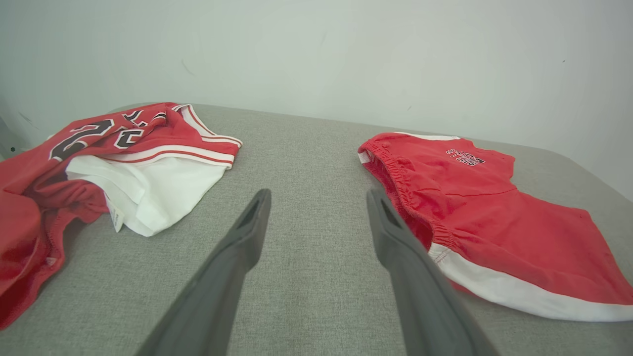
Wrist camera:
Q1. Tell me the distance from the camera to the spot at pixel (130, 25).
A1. 0.496 m

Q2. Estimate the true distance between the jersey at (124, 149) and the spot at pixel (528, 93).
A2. 0.907 m

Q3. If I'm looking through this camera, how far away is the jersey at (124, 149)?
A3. 0.251 m

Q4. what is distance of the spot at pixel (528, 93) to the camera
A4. 0.644 m

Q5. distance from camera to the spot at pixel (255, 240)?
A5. 0.080 m

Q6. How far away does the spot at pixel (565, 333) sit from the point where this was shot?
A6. 0.213 m

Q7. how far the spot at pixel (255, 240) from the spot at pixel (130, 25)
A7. 0.653 m

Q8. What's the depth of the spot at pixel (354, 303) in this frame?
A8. 0.200 m

